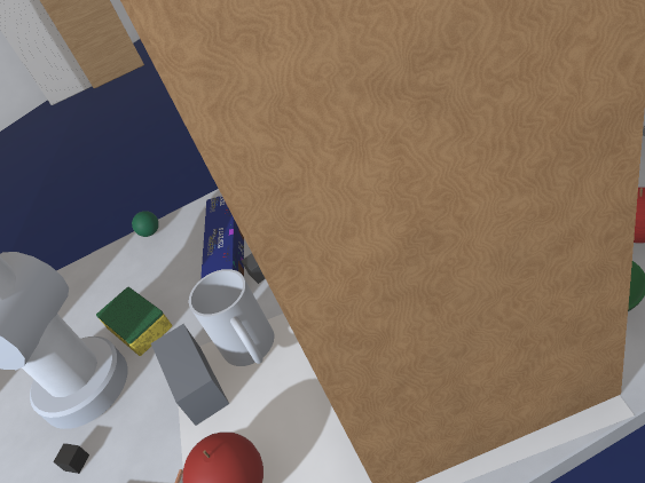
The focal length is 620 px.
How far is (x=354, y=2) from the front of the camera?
27.6 centimetres

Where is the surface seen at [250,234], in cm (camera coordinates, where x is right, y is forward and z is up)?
(-4.0, 34.1, 0.4)

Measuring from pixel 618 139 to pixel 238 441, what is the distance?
0.42m

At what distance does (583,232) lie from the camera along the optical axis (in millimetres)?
420

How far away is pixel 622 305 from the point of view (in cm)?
48.7

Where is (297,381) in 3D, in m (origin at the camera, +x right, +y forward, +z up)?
(-0.028, 0.693, -0.157)

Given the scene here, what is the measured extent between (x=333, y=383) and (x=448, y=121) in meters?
0.21

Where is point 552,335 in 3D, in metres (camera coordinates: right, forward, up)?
(0.181, 0.487, -0.074)

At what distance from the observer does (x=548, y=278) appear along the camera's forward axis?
1.444 feet

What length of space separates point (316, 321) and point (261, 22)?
0.20 m

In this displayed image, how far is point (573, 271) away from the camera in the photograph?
44.3cm

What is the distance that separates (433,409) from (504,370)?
0.07 metres

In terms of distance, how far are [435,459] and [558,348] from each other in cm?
15.3

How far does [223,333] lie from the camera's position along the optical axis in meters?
0.69

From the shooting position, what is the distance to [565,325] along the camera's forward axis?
1.585ft

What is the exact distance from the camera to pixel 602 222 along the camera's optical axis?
0.42 meters

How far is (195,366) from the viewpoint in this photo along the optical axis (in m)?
0.68
